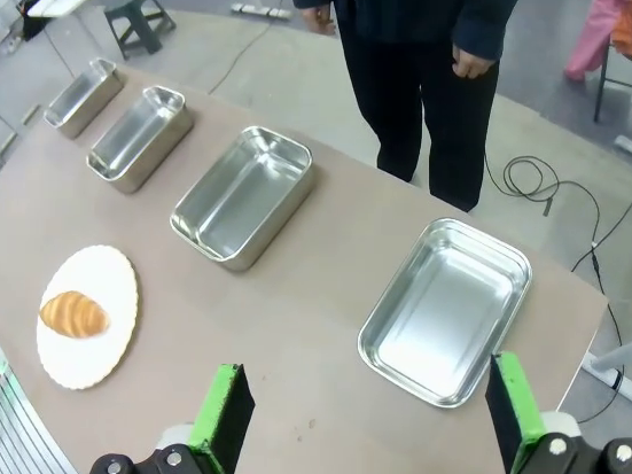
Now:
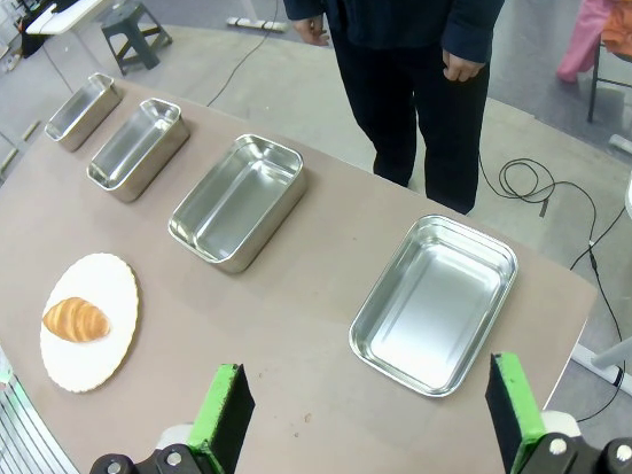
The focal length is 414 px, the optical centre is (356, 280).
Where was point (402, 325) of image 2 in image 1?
[411, 330]
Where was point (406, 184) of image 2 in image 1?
[410, 179]
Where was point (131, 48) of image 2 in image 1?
[133, 33]
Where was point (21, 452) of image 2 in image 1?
[15, 445]
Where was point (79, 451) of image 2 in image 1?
[76, 449]
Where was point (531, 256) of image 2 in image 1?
[543, 263]
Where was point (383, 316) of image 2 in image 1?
[392, 320]
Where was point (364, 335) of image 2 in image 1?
[372, 340]
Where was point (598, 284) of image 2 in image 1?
[599, 286]
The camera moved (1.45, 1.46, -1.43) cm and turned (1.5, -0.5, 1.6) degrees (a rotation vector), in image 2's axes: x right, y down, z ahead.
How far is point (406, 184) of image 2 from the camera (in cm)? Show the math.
Same point in image 1: (410, 179)
Lens distortion: small
Corrected for the turn = (410, 179) rotated by (-1.5, 0.5, -1.6) degrees = (411, 189)
Parallax in x = 411 - 406 = 5 px, too small to triangulate
Depth ≈ 152.6 cm
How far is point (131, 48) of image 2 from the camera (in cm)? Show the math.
Same point in image 1: (133, 33)
Lens distortion: too large to triangulate
Depth ≈ 236.7 cm
